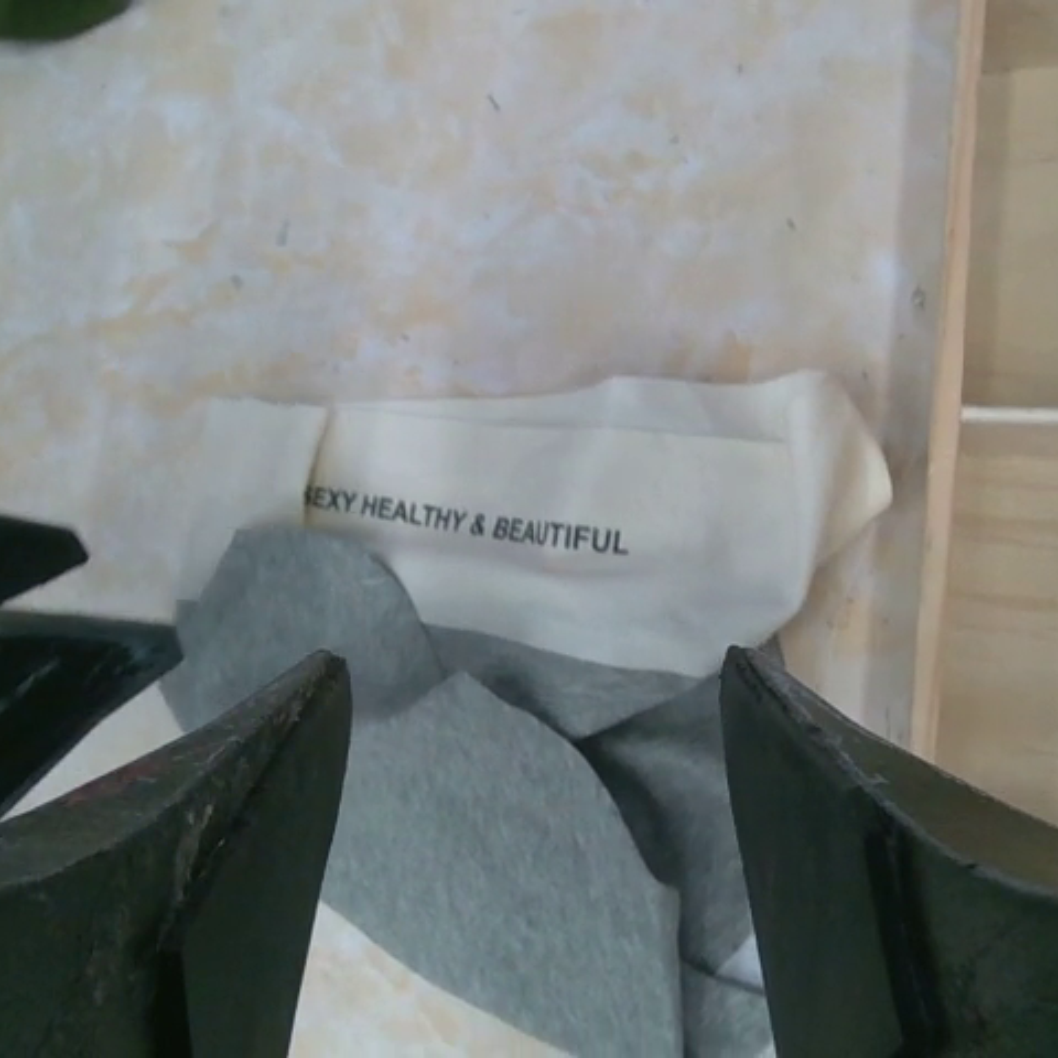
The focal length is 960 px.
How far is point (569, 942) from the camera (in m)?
0.276
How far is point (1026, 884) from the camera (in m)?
0.062
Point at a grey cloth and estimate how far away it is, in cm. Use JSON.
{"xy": [536, 858], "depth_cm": 28.0}
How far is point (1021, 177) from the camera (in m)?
0.262
